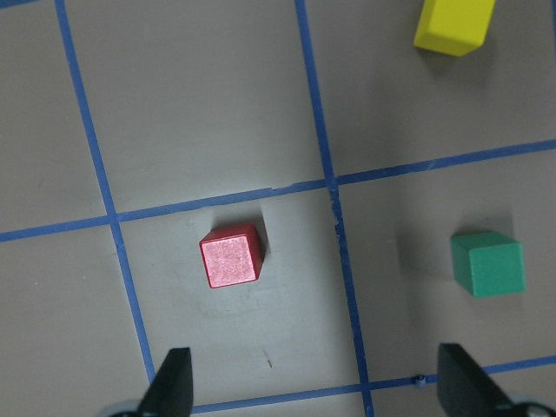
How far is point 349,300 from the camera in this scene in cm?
44.3

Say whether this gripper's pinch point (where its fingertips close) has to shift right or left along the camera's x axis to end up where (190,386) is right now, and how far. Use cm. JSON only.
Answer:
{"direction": "left", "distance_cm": 4.5}

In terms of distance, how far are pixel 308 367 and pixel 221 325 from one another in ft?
0.365

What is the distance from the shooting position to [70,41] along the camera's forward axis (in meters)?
0.409

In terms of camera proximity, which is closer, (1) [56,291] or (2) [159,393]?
(2) [159,393]

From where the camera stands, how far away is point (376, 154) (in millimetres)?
415

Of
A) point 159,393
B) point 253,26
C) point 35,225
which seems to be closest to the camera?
point 159,393

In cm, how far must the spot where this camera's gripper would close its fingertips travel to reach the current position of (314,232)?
27.5

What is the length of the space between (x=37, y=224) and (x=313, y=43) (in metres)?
0.352

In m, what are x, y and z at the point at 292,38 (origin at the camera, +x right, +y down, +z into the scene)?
(0.012, -0.170, 0.400)

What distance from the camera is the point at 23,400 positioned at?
18.92 inches

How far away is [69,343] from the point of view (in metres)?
0.465

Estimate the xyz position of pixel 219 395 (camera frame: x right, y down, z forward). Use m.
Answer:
(-0.071, 0.217, 0.470)

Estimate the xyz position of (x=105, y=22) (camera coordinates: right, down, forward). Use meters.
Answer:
(-0.176, -0.189, 0.405)

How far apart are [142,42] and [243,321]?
0.314 m

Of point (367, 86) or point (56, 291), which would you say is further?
point (56, 291)

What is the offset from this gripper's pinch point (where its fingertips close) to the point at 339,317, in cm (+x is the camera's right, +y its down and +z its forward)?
(5.3, 6.2, 28.7)

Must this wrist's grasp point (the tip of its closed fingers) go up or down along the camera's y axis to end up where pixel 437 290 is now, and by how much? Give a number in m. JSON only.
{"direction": "down", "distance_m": 0.030}

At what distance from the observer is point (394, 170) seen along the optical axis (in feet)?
1.369

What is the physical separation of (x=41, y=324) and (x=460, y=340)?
475mm

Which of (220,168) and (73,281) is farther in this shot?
(73,281)

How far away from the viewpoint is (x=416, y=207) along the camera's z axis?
42.3 centimetres

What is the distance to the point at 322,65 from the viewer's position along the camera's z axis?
1.322 feet

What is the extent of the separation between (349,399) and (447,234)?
0.219 meters

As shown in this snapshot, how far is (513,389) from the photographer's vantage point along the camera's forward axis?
1.486ft

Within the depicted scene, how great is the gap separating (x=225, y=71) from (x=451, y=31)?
21.2 centimetres

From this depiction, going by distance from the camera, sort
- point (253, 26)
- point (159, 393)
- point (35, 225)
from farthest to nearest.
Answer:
point (35, 225) > point (253, 26) > point (159, 393)
